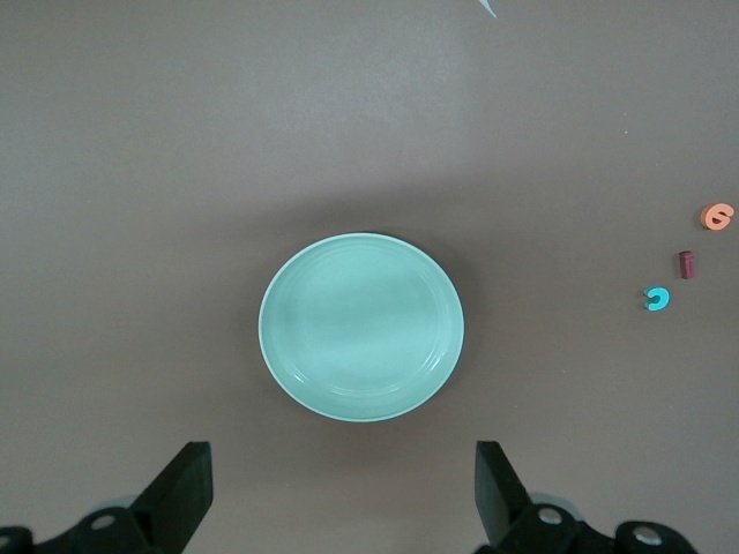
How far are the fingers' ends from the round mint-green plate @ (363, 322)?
0.287 m.
